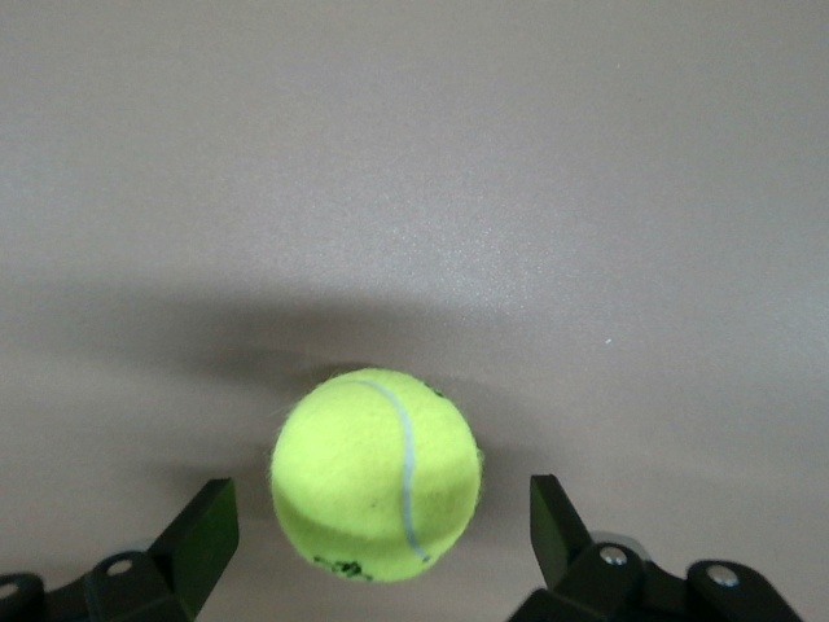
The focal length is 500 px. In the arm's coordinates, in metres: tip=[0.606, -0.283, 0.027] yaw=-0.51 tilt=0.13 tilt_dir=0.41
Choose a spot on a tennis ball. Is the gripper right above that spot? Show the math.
Tennis ball: at (378, 459)
Going straight down, the gripper lands at: (384, 495)
Offset right in the image: about -0.002 m
Offset up in the image: about 0.018 m
Image right, in the arm's axes = (cos(yaw), sin(yaw)) = (cos(-0.51), sin(-0.51)) = (0.873, -0.488)
Image up, in the arm's axes = (-sin(yaw), cos(yaw)) = (0.488, 0.873)
Move = offset right * image right + offset up * image up = -0.002 * (0.873, -0.488) + 0.018 * (0.488, 0.873) = (0.007, 0.017) m
Goal = tip + move = (0.606, -0.283) + (0.007, 0.017) = (0.613, -0.266) m
Distance to move = sqrt(0.007^2 + 0.017^2) = 0.018 m
Lined up (within 0.02 m)? 0.018 < 0.02, so yes
